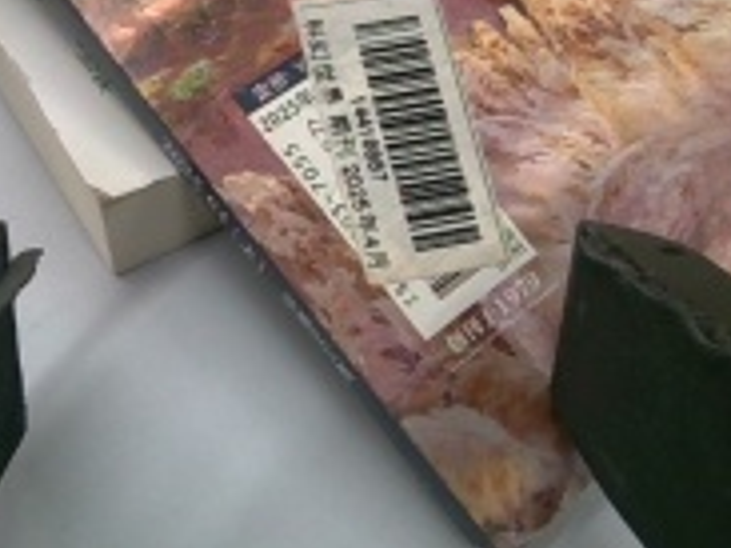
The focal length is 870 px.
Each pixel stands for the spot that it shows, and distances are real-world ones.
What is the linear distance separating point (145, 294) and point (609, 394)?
0.06 meters

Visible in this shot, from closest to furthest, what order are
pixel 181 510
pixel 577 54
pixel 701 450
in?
pixel 701 450, pixel 181 510, pixel 577 54

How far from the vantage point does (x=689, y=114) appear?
126mm

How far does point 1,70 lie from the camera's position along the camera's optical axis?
0.403 ft

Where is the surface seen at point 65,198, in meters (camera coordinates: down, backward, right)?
(-0.011, -0.125, -0.045)

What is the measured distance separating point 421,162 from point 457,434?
0.03 metres

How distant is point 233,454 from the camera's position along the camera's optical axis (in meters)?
0.11

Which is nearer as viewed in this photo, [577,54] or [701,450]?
[701,450]

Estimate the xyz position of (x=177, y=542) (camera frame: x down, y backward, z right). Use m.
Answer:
(0.033, -0.102, -0.023)

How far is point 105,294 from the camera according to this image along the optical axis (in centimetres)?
11.8

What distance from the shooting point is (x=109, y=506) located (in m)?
0.10

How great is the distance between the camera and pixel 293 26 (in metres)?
0.12

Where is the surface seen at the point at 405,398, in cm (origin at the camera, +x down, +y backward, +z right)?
(1.5, -10.4, 0.4)

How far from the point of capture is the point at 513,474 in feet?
0.34

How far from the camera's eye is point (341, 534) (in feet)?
0.35

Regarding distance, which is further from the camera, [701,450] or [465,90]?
[465,90]

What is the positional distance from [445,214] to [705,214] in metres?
0.04

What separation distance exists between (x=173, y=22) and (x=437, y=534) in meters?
0.07

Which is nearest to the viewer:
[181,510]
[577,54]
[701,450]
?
[701,450]

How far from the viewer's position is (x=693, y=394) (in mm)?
78

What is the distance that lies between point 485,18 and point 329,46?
0.02 metres

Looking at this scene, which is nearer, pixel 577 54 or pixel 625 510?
pixel 625 510
